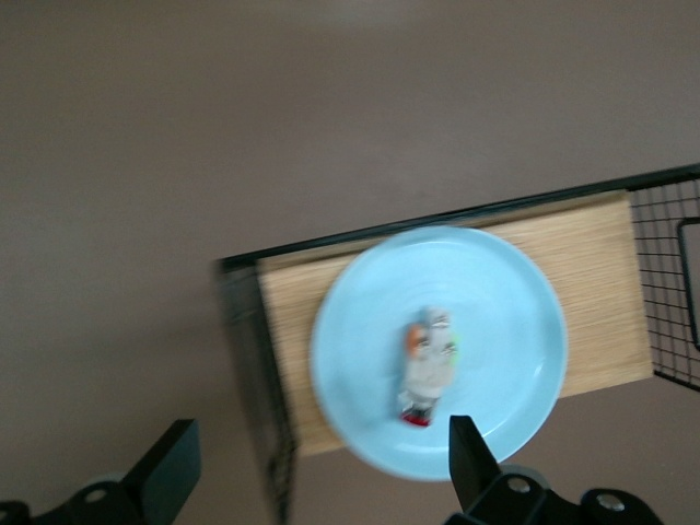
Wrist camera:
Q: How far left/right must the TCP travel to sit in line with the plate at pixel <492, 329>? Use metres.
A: The left-right offset of the plate at pixel <492, 329> with respect to the end effector is 0.116 m to the right.
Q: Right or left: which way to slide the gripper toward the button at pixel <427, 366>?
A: In this image, the button at pixel <427, 366> sits on the gripper's right.
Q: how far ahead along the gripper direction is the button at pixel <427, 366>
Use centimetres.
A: Looking down the gripper's axis, the fingertips are behind the button at pixel <427, 366> by 15.3 cm.
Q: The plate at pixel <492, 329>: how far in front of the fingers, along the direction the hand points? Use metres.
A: Moving straight along its axis, the tool tip reaches the level of the plate at pixel <492, 329> after 0.158 m.
